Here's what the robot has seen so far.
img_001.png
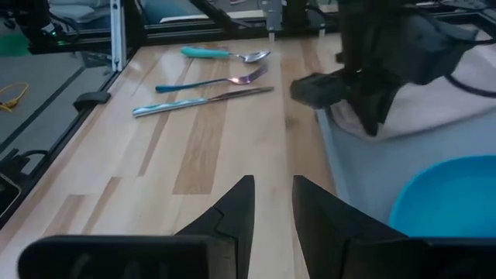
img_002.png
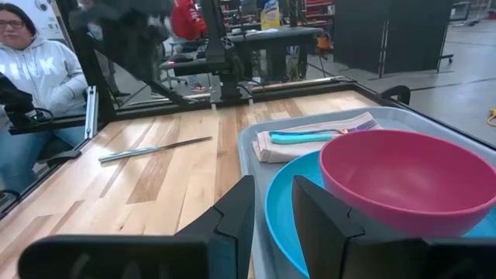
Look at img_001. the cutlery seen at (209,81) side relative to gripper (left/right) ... Left.
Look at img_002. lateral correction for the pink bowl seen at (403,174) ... Right.
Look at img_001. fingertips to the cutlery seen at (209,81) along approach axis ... 36 centimetres.
